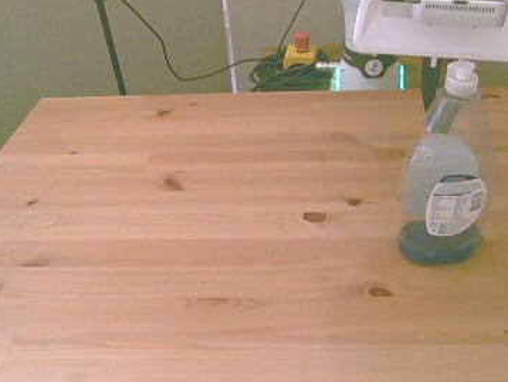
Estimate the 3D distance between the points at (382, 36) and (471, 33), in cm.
8.9
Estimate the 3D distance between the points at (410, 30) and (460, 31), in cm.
4.9
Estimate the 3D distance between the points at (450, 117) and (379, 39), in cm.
11.6
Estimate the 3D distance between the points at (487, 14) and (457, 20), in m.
0.03
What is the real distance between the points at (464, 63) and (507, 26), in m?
0.06
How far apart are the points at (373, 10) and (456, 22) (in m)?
0.08
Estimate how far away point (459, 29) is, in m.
0.56
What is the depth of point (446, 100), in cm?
59.9
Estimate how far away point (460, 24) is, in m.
0.56
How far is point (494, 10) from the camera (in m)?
0.56
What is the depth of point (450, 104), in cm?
59.9
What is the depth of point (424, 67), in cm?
59.1
